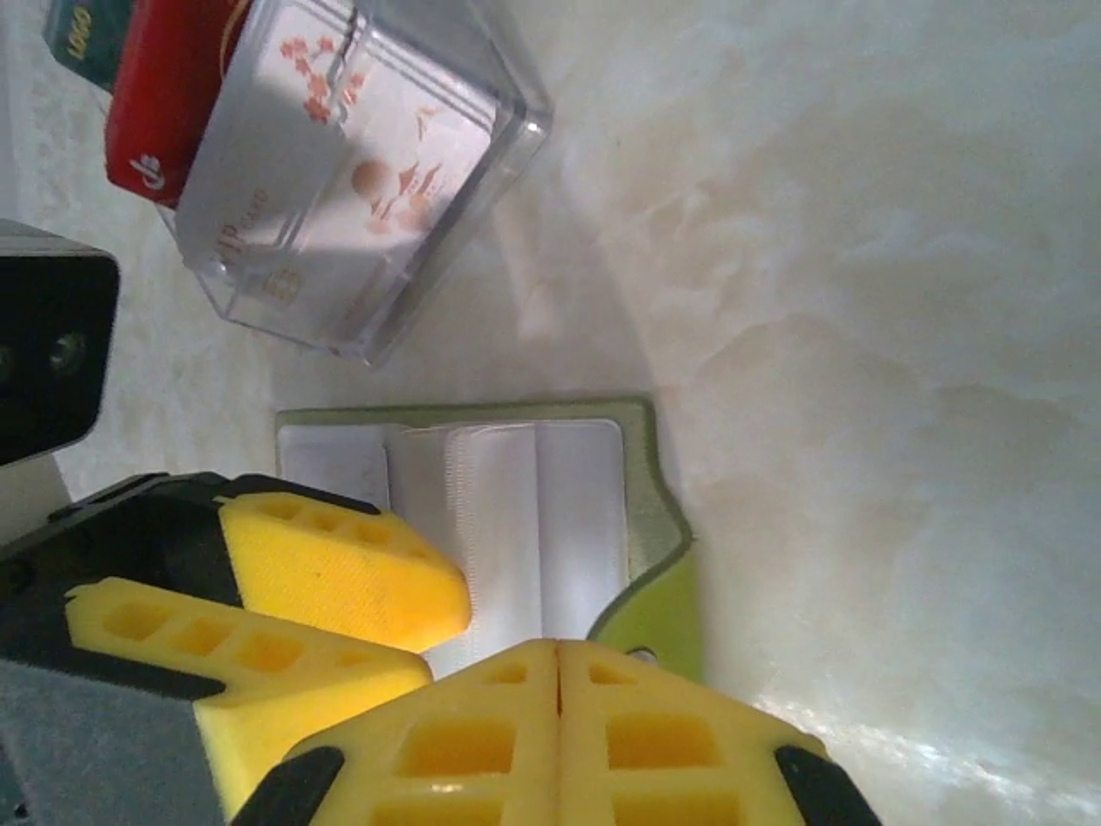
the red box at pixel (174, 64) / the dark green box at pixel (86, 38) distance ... 5.0 cm
